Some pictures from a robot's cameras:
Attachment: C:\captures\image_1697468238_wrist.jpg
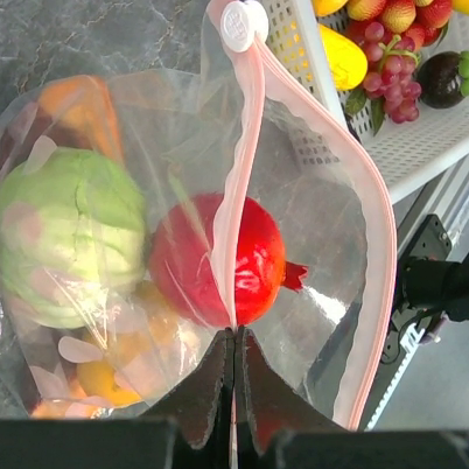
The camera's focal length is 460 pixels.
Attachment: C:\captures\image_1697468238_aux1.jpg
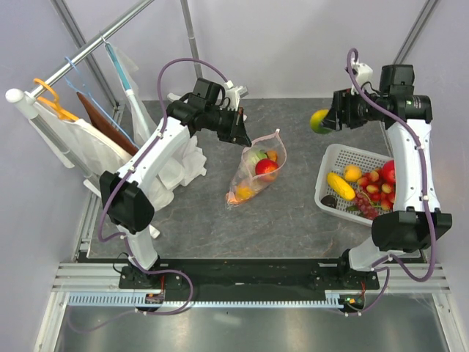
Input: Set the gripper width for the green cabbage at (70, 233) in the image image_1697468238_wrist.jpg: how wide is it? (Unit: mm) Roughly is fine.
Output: The breadth of the green cabbage at (70, 233) in the image image_1697468238_wrist.jpg is about 90 millimeters.
